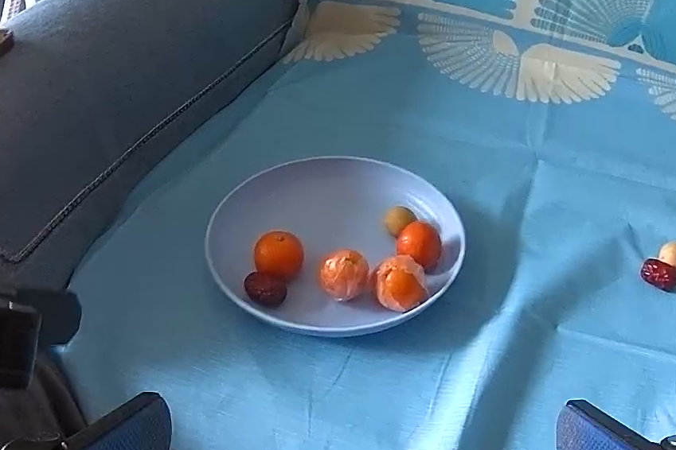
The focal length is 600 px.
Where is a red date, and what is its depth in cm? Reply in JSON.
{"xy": [264, 288], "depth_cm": 41.5}
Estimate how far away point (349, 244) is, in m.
0.47
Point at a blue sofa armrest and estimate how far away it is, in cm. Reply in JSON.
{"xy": [115, 95], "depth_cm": 47.4}
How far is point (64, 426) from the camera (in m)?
0.35
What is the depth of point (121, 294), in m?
0.42
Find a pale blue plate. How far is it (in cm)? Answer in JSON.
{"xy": [291, 207], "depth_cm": 49.3}
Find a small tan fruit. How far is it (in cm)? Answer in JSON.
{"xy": [398, 220], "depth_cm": 47.1}
